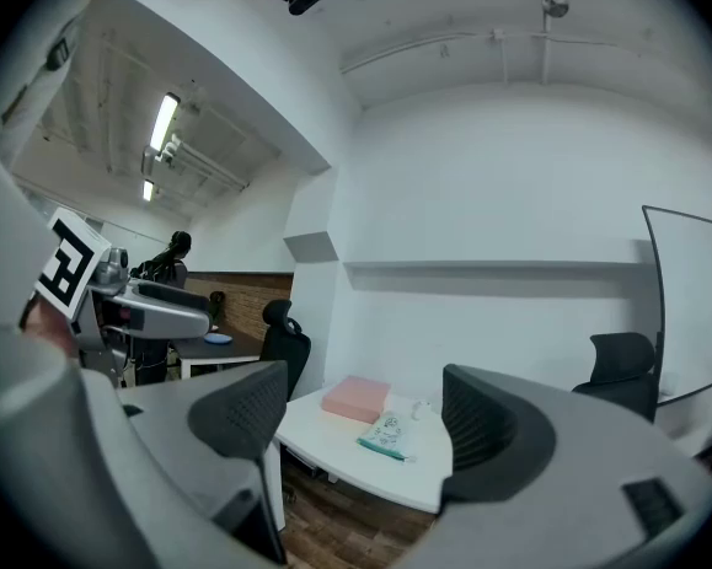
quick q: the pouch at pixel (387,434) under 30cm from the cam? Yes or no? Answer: no
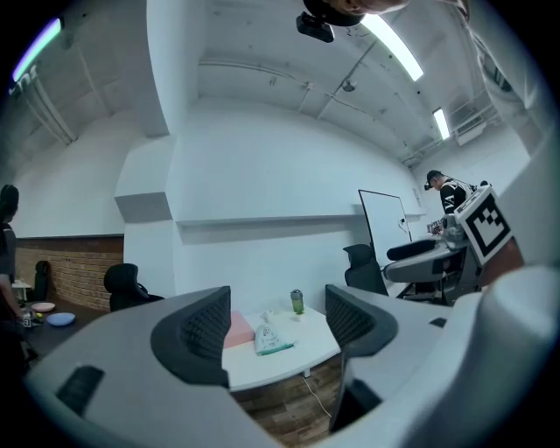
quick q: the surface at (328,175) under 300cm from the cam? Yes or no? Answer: yes
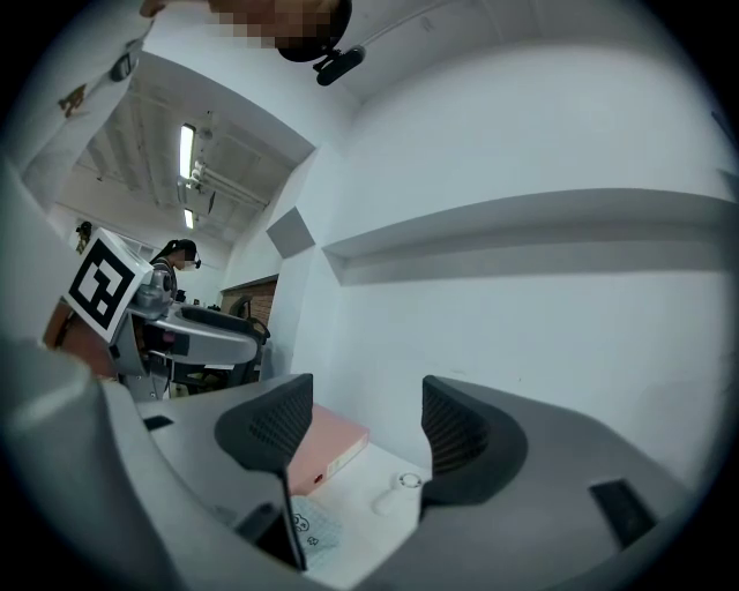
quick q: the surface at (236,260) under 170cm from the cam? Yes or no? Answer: no
